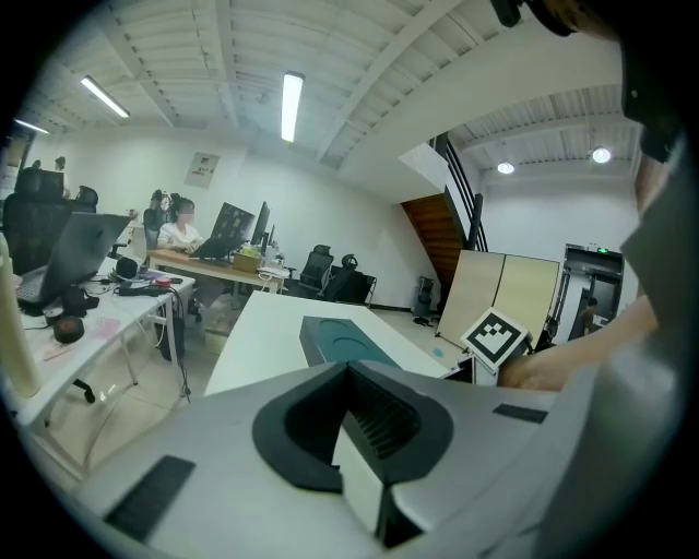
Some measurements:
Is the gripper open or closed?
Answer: I can't tell for sure, as the jaws are only partly clear in this view.
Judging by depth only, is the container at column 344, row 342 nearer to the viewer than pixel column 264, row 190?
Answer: yep
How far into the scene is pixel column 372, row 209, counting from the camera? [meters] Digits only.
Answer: 3.98
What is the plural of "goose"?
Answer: Geese
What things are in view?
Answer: There are desks, a laptop, monitors, office chairs, a teal box, a black-and-white square marker, a staircase, ceiling lights and people.
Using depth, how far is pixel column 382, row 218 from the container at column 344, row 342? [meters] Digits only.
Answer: 4.25
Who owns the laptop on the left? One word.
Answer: Unknown
